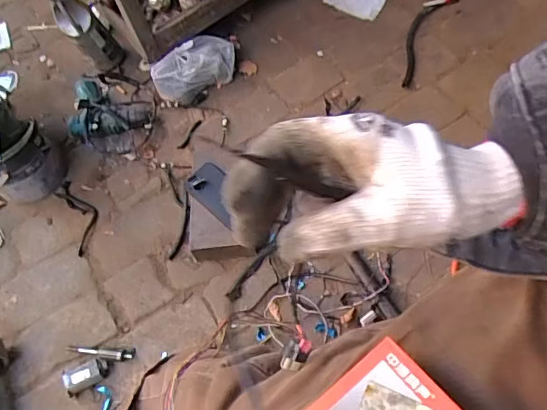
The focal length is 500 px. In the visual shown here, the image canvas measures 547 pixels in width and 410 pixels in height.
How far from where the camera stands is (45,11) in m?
1.250

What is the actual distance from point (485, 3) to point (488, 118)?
1.190ft

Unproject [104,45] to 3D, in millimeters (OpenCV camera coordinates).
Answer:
(-363, -344, 1071)

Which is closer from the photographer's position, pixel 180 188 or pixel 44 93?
pixel 180 188

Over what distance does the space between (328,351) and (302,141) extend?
0.228 m

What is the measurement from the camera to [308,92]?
1126 millimetres

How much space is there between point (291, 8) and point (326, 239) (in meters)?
1.073

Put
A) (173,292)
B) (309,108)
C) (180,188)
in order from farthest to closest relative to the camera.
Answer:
(309,108) > (180,188) > (173,292)

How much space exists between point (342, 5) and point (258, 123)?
39.8cm

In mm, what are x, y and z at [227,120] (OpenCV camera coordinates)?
(-99, -184, 1091)

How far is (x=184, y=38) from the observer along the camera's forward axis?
104.4cm

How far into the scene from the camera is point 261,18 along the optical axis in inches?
45.48

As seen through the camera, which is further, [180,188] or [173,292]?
[180,188]

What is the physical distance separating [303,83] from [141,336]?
643mm

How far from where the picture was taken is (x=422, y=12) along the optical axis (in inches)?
46.51

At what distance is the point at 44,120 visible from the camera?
1.120m

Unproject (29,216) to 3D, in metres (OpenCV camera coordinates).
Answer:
(-0.494, 0.023, 1.013)

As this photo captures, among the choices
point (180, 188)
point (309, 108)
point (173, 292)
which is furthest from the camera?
point (309, 108)

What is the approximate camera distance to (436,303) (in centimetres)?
40.8

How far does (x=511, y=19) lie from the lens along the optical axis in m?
1.179

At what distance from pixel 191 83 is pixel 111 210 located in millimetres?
319

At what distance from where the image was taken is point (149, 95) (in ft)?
3.632

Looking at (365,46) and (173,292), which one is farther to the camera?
(365,46)
